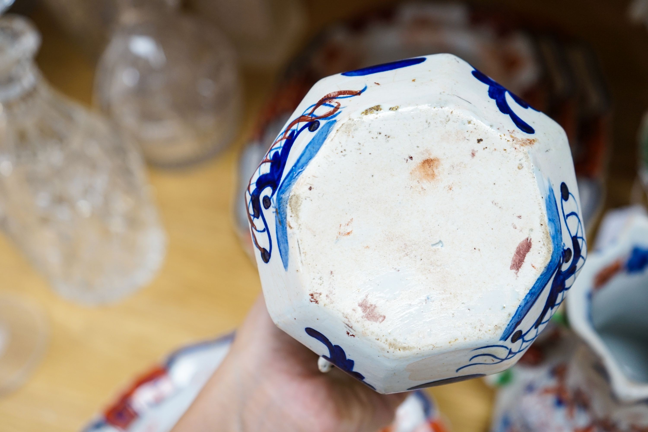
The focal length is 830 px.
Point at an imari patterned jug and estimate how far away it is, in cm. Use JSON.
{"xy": [416, 223], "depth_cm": 29.1}
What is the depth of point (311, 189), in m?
0.29
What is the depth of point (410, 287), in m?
0.29
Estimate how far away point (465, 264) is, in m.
0.29
